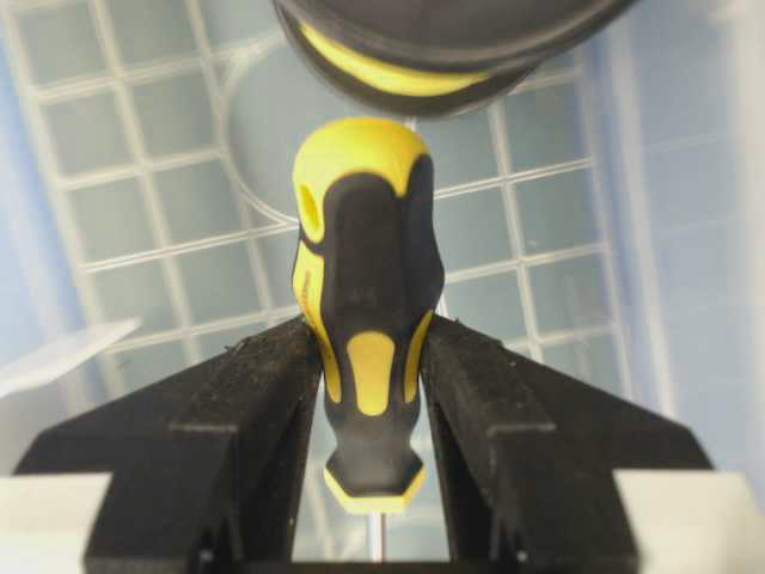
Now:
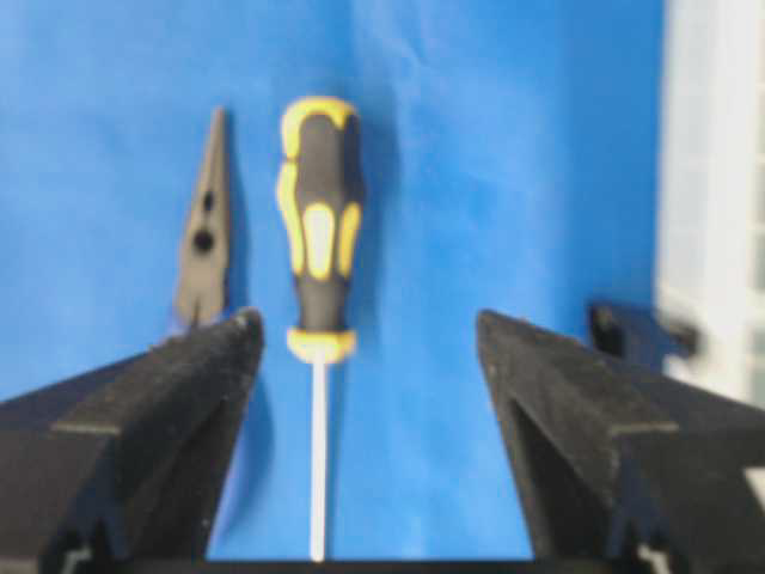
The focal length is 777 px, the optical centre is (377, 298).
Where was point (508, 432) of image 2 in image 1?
on the gripper
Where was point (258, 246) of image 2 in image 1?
out of view
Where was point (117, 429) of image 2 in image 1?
on the gripper
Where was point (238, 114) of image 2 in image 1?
out of view
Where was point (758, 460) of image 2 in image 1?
on the gripper
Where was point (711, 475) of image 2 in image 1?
on the gripper
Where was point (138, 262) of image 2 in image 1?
out of view
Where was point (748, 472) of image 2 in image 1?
on the gripper
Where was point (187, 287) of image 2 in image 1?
out of view
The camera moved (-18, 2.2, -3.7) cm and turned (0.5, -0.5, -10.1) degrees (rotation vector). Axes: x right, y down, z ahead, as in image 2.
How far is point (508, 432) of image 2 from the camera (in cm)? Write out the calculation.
In image 1: it moves with the camera, so can't triangulate
Depth ≈ 13.6 cm
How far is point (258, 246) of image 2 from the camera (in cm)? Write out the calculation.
In image 1: out of view, so can't triangulate
Depth ≈ 28.4 cm
